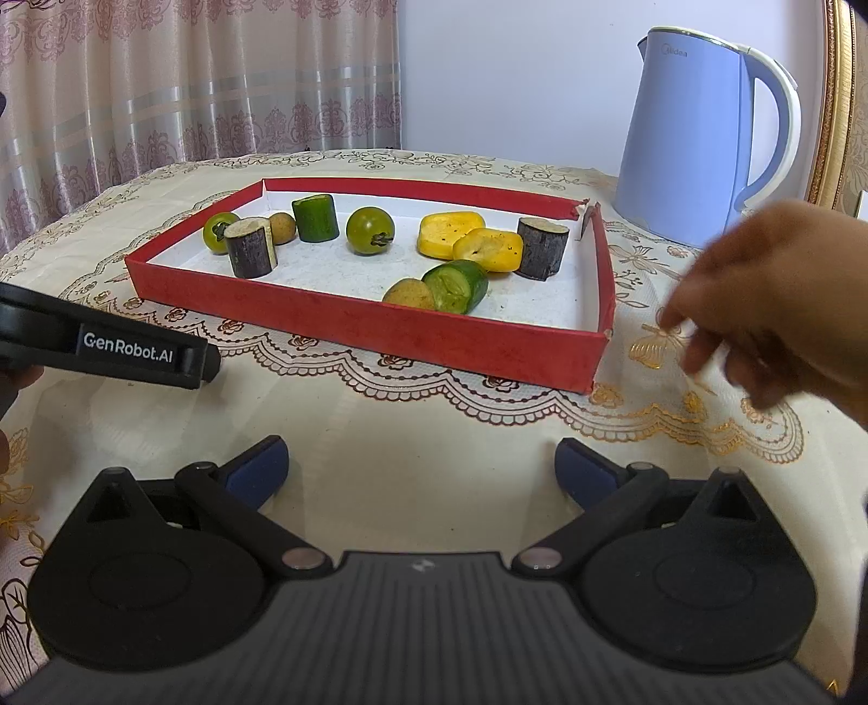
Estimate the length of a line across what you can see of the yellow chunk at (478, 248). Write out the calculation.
Real size ≈ 4.2 cm
Edge pixels: (454, 245), (522, 254)
Apparent size = sqrt((522 - 454)^2 + (254 - 245)^2) = 69 px
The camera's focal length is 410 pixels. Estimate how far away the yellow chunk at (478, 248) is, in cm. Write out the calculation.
Depth = focal length * real size / apparent size = 410 * 4.2 / 69 = 25.0 cm
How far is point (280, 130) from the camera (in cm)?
96.7
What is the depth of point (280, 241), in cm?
29.8
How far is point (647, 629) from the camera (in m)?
0.036
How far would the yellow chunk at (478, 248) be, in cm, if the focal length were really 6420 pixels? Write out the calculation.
Depth = focal length * real size / apparent size = 6420 * 4.2 / 69 = 390.8 cm
